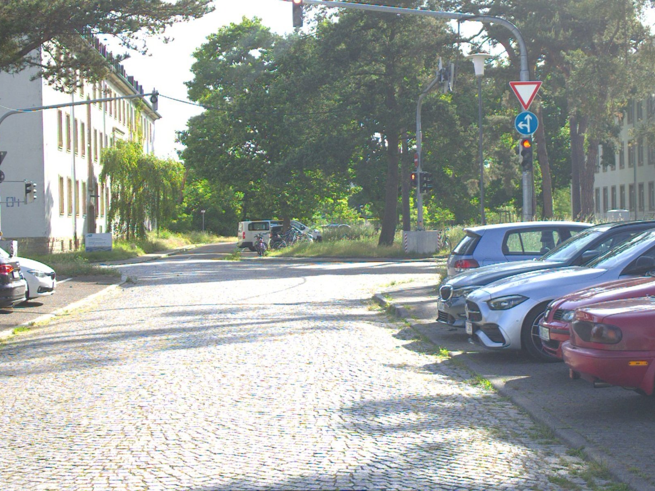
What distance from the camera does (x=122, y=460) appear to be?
889cm

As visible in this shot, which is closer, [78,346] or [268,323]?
[78,346]

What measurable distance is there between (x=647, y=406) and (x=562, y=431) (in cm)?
73

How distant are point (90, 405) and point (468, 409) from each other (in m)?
3.14

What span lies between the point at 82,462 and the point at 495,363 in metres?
7.29

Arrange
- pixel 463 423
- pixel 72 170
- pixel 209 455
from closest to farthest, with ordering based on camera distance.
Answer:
pixel 209 455, pixel 463 423, pixel 72 170

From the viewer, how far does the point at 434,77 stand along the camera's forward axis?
57.9 m

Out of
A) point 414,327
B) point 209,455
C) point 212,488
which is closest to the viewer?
point 212,488

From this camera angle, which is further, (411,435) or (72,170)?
(72,170)

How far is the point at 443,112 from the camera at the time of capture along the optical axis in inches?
2361

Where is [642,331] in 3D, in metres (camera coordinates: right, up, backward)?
(2.38, -0.65, -10.65)

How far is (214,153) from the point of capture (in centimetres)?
7644

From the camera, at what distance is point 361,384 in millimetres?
13166

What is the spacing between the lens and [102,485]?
808 cm

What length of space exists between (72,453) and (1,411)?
249 cm

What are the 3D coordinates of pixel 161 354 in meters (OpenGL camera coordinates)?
(-1.91, -1.25, -16.17)

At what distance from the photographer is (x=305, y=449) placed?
30.9 ft

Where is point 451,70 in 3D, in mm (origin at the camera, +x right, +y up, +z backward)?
(4583, 6396, -51781)

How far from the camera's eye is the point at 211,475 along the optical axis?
8.50 m

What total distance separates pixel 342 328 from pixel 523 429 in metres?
9.24

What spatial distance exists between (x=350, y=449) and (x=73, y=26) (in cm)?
3021

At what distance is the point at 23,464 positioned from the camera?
8812mm

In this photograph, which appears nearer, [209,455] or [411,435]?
[209,455]
